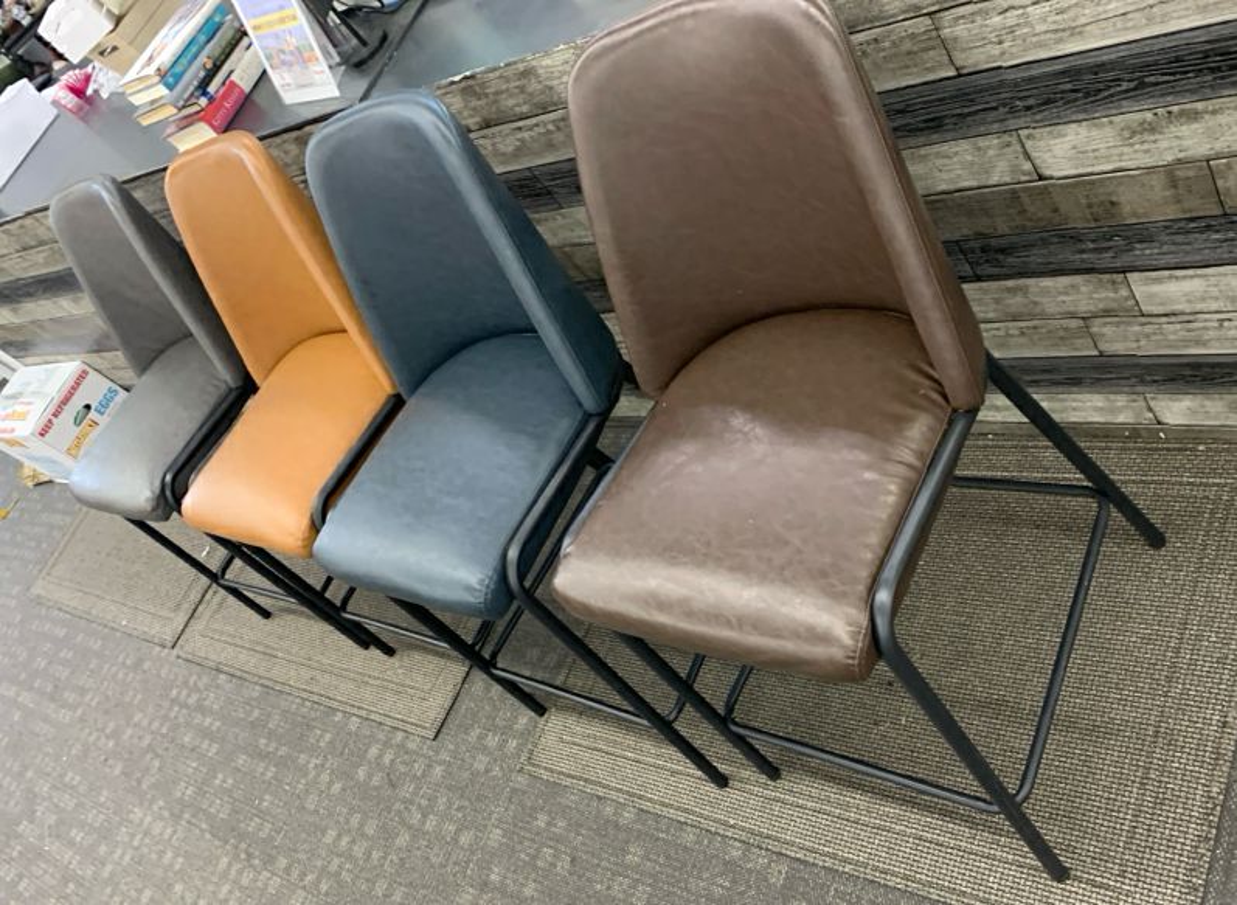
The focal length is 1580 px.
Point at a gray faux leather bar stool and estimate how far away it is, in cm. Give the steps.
Location: (464, 390)
Edges: (390, 97), (539, 707)
Apparent size = √((539 - 390)² + (707 - 97)²) = 628 px
True size ≈ 88.8 cm
Distance = focal length · true size / apparent size = 1580 · 88.8 / 628 = 223.4 cm
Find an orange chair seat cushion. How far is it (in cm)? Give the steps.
Location: (286, 447)
Edges: (224, 536), (356, 343)
Apparent size = √((356 - 224)² + (536 - 343)²) = 234 px
True size ≈ 37.1 cm
Distance = focal length · true size / apparent size = 1580 · 37.1 / 234 = 250.5 cm
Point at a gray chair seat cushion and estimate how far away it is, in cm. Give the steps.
Location: (453, 480)
Edges: (379, 589), (544, 346)
Apparent size = √((544 - 379)² + (589 - 346)²) = 294 px
True size ≈ 42.0 cm
Distance = focal length · true size / apparent size = 1580 · 42.0 / 294 = 225.7 cm
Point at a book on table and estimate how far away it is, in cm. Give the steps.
Location: (218, 104)
Edges: (176, 148), (261, 56)
Apparent size = √((261 - 176)² + (148 - 56)²) = 125 px
True size ≈ 20.8 cm
Distance = focal length · true size / apparent size = 1580 · 20.8 / 125 = 262.9 cm
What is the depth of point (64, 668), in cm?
338.8
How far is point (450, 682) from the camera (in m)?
2.81
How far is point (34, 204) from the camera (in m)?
2.99
